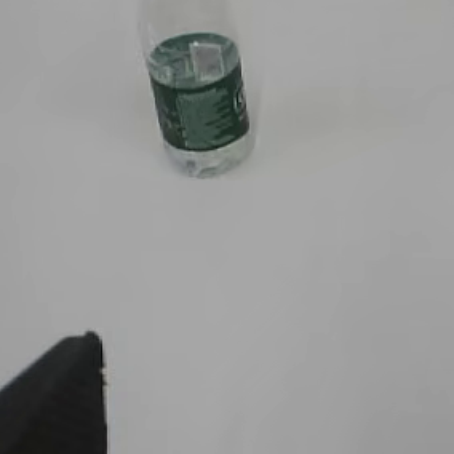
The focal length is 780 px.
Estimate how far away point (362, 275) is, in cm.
47.2
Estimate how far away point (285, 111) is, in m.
0.581
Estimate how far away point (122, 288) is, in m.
0.471
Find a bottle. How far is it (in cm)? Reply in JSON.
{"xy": [187, 32], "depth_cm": 47.0}
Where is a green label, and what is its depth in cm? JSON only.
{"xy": [205, 117], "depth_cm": 49.6}
